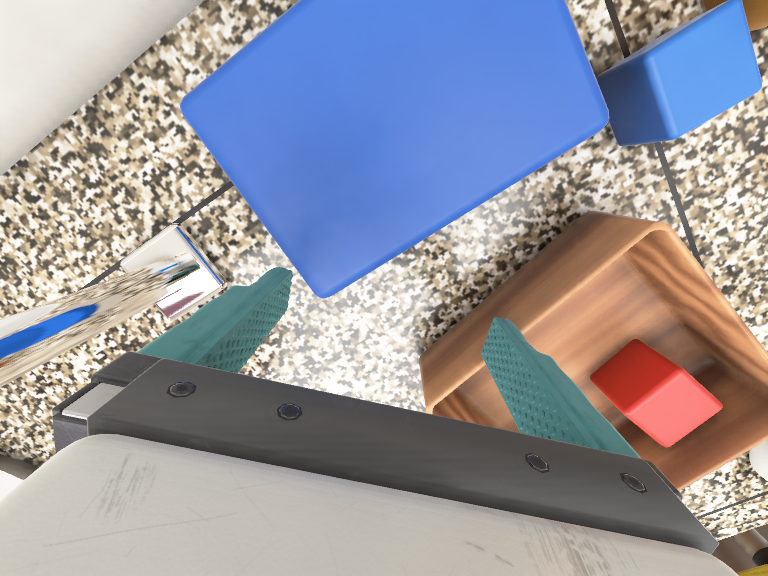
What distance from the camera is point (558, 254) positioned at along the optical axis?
0.231 metres

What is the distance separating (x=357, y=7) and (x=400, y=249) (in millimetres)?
124

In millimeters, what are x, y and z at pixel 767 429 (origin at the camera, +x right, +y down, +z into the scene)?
(257, 95, 226)

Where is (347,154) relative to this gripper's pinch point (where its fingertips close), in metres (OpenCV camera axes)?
(-0.024, -0.089, 0.003)

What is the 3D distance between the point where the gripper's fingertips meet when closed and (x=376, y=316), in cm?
9.4

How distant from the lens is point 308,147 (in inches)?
7.38

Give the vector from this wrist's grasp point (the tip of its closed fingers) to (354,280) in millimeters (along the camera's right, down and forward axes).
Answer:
(-22, -19, 29)

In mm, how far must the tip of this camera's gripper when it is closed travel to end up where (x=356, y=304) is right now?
94

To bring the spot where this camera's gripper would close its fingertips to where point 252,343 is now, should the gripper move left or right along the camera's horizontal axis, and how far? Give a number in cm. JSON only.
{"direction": "left", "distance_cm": 5.6}

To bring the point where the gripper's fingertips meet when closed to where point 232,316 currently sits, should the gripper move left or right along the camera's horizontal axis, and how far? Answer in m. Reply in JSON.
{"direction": "left", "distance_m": 0.056}

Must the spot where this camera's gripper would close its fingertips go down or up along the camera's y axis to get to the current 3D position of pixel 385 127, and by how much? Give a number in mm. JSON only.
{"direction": "up", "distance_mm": 101}

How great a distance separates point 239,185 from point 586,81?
196 mm

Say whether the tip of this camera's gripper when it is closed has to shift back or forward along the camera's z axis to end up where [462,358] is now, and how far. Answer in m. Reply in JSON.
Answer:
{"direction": "forward", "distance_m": 0.045}

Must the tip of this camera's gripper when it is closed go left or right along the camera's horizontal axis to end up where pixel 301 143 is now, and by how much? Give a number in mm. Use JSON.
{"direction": "left", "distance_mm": 49}

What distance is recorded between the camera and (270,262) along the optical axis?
10.47 inches

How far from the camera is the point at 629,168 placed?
0.238 metres

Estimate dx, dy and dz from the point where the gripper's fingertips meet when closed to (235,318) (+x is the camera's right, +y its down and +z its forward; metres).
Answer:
(-0.055, -0.003, -0.069)

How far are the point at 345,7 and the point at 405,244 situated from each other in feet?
0.403

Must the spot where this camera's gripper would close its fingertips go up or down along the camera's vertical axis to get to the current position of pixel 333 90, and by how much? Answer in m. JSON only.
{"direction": "up", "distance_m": 0.119}

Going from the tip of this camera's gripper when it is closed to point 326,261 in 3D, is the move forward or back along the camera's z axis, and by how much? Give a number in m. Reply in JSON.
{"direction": "forward", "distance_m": 0.023}
